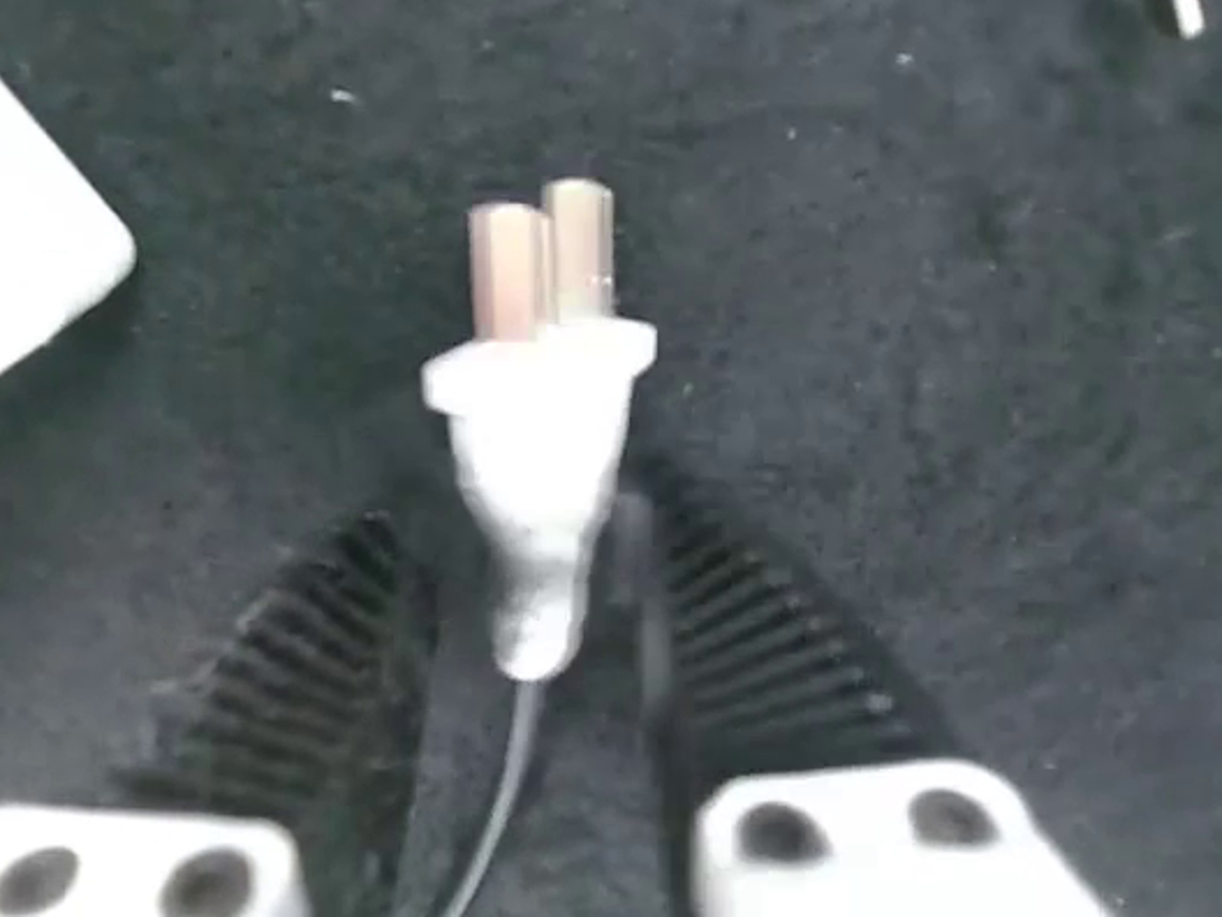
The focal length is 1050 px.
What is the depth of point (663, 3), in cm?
9.9
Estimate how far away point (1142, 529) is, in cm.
12.5
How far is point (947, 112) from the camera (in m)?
0.103
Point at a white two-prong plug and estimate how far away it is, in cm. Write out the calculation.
Location: (533, 394)
Edge pixels: (424, 396), (621, 448)
Apparent size = sqrt((621 - 424)**2 + (448 - 396)**2) = 204 px
Actual size ~ 2.1 cm
Depth = focal length * actual size / apparent size = 1050 * 2.1 / 204 = 10.8 cm
